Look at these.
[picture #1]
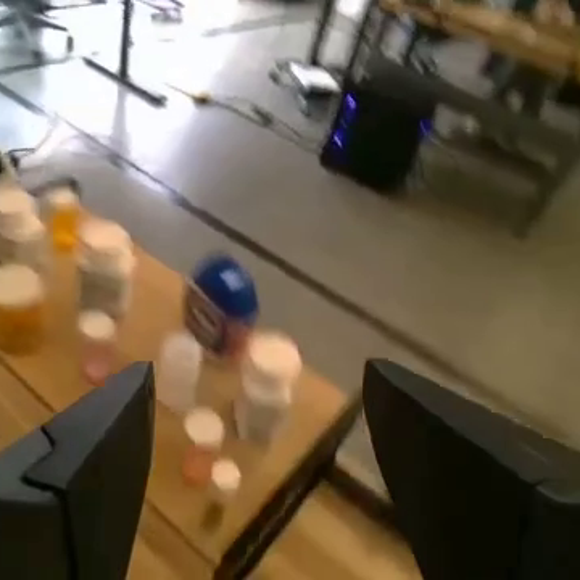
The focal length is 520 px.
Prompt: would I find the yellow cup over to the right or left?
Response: Left

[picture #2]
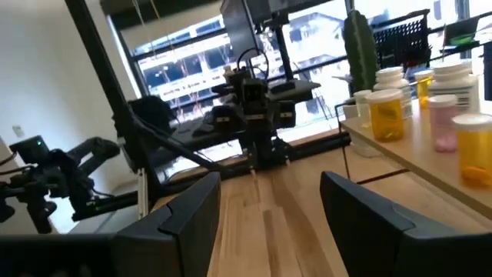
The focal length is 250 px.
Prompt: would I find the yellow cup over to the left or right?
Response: Right

